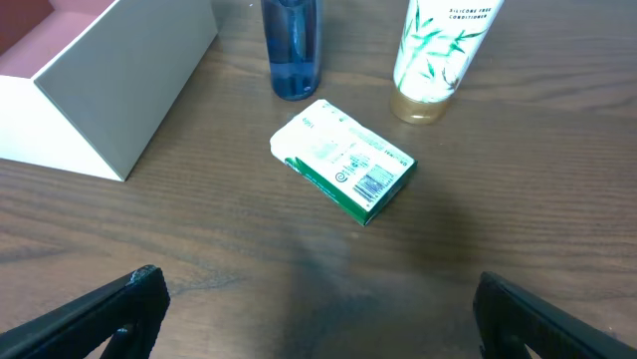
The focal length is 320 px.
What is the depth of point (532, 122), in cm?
27.1
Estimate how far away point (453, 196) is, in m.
0.231
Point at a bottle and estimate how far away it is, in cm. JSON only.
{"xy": [448, 24], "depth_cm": 19.3}
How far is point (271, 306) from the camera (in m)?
0.189
